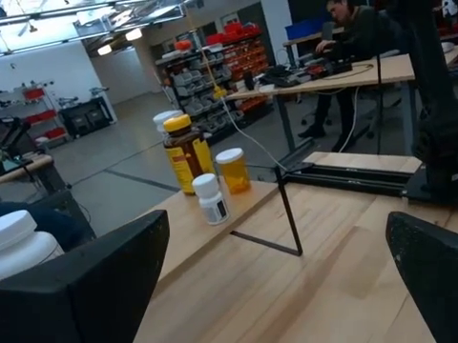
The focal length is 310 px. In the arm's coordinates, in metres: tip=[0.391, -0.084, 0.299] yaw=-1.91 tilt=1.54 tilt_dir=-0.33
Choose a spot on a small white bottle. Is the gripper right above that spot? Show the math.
Small white bottle: pixel (206, 186)
Spot straight below the gripper: below the image
Error right in the image: about -0.100 m
Error up in the image: about 0.290 m
Image right, in the arm's axes = (cos(yaw), sin(yaw)) = (cos(-1.91), sin(-1.91)) = (-0.333, -0.943)
Image up, in the arm's axes = (-sin(yaw), cos(yaw)) = (0.943, -0.333)
Move = error right * image right + error up * image up = -0.100 * (-0.333, -0.943) + 0.290 * (0.943, -0.333) = (0.307, -0.002) m
Target = tip + move = (0.391, -0.084) + (0.307, -0.002) = (0.698, -0.086) m
Distance to move = sqrt(0.307^2 + (-0.002)^2) = 0.307 m
Lined up (within 0.02 m)? 0.307 >= 0.02, so no
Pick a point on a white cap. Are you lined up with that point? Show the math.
White cap: pixel (12, 227)
Spot straight below the gripper: below the image
Error right in the image: about -0.255 m
Error up in the image: about 0.154 m
Image right, in the arm's axes = (cos(yaw), sin(yaw)) = (cos(-1.91), sin(-1.91)) = (-0.333, -0.943)
Image up, in the arm's axes = (-sin(yaw), cos(yaw)) = (0.943, -0.333)
Move = error right * image right + error up * image up = -0.255 * (-0.333, -0.943) + 0.154 * (0.943, -0.333) = (0.230, 0.189) m
Target = tip + move = (0.391, -0.084) + (0.230, 0.189) = (0.621, 0.105) m
Distance to move = sqrt(0.230^2 + 0.189^2) = 0.298 m
Lined up (within 0.02 m)? 0.298 >= 0.02, so no
